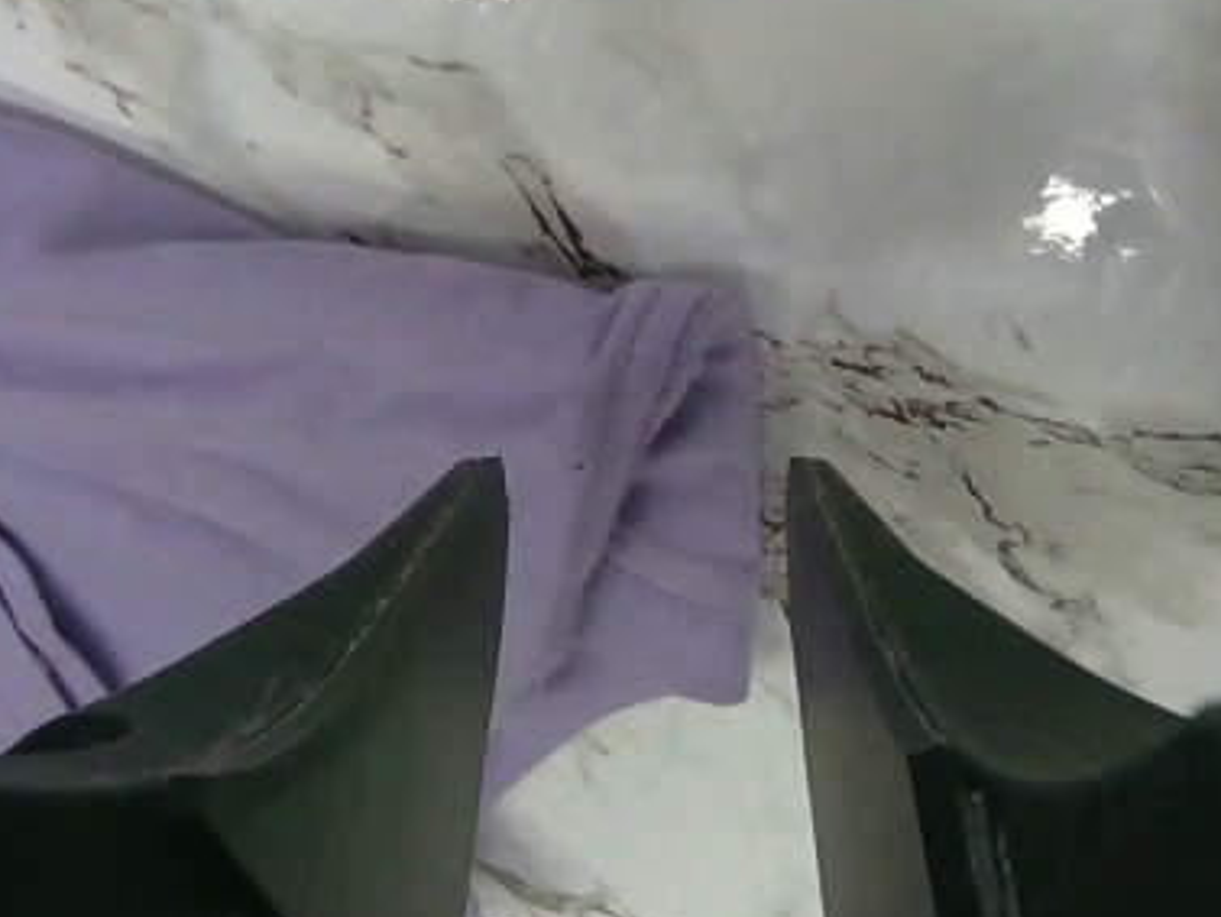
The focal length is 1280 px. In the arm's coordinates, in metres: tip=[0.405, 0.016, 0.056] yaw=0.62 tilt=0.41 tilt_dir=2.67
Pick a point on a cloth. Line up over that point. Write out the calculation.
Cloth: at (14, 419)
Spot straight below the gripper: (699, 339)
Gap right in the image ~ -0.116 m
Gap up in the image ~ -0.027 m
Image right, in the arm's axes = (cos(yaw), sin(yaw)) = (cos(0.62), sin(0.62)) = (0.814, 0.581)
Image up, in the arm's axes = (-sin(yaw), cos(yaw)) = (-0.581, 0.814)
Move = gap right * image right + gap up * image up = -0.116 * (0.814, 0.581) + (-0.027) * (-0.581, 0.814) = (-0.079, -0.089) m
New position = tip + move = (0.405, 0.016) + (-0.079, -0.089) = (0.326, -0.073) m
Distance to move = sqrt((-0.079)**2 + (-0.089)**2) = 0.119 m
Already lined up (within 0.02 m)? 0.119 >= 0.02, so no
